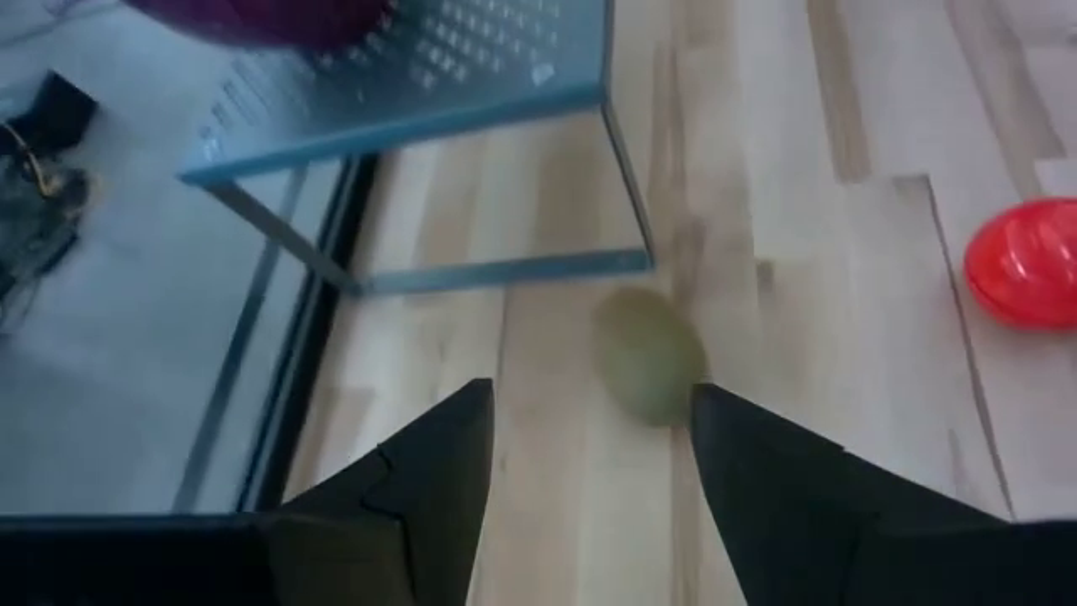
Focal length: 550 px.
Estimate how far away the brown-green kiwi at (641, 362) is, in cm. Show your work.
Real span ≈ 5.4 cm
Edges: (611, 393), (686, 318)
Span in pixels = √((686 - 611)² + (393 - 318)²) = 106 px
Distance from the camera = focal length × real span / span in pixels = 550 × 5.4 / 106 = 28.0 cm
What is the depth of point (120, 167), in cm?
232.1
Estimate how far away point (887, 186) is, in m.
0.283
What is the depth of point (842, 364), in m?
0.254
